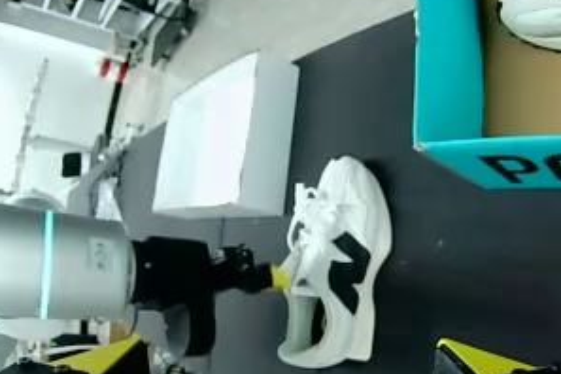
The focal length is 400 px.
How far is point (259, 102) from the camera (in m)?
0.67
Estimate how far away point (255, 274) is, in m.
0.42
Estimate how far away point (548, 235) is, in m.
0.37
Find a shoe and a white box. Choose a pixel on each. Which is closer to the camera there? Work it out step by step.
Shoe: pixel (339, 237), depth ≈ 50.9 cm
White box: pixel (225, 155), depth ≈ 88.1 cm
Comparison: 50.9 < 88.1
Closer: shoe
